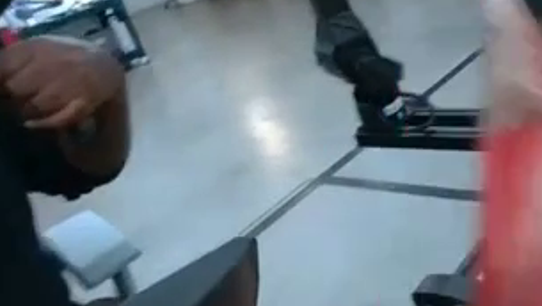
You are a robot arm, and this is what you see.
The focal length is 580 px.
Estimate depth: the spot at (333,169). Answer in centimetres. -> about 257.8 cm
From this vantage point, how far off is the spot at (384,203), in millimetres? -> about 2231 mm
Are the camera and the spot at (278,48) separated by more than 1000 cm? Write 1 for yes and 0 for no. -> 0
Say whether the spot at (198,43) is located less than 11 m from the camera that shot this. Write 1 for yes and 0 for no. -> 1
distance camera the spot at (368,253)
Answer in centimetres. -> about 196.1 cm
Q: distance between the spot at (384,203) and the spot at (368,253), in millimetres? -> about 328 mm
